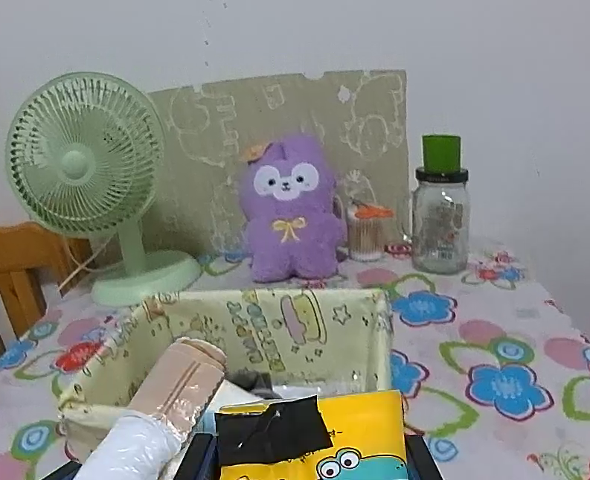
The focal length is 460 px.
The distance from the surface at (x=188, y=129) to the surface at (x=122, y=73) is 15 centimeters.
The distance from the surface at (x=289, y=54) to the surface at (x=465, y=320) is 46 centimeters.
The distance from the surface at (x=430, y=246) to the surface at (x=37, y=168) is 52 centimeters.
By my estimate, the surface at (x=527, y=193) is 70 centimeters from the camera.
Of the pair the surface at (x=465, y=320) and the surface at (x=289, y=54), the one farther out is the surface at (x=289, y=54).
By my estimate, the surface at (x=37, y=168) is 51 centimeters from the camera.
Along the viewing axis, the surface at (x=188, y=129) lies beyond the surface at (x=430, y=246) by 12 centimeters.
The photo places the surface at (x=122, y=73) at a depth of 68 centimeters.
